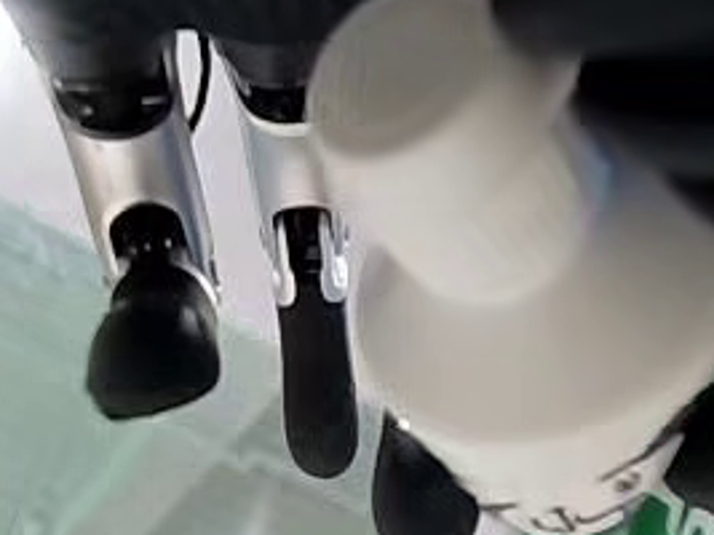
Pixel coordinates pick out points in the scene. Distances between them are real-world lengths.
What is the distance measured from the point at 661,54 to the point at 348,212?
3.2cm

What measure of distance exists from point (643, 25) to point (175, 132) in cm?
9.7

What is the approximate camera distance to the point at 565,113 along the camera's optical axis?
72 millimetres

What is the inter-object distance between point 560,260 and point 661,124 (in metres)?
0.020

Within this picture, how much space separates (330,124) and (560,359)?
1.34 inches

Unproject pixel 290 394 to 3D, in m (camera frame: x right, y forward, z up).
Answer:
(-0.014, 0.173, -0.027)

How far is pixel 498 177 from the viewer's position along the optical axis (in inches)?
2.92

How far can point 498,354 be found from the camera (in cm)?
9.0

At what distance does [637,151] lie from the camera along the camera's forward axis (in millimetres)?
69

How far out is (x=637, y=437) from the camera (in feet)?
0.295

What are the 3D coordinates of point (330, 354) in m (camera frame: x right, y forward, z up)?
(-0.005, 0.170, -0.018)

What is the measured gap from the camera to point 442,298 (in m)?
0.091

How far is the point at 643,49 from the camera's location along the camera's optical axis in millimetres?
62

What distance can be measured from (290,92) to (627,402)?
0.265 ft

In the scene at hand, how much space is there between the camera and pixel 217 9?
93 millimetres

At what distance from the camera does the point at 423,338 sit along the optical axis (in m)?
0.095

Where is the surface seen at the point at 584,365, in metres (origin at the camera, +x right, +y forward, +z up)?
(0.024, 0.086, -0.010)
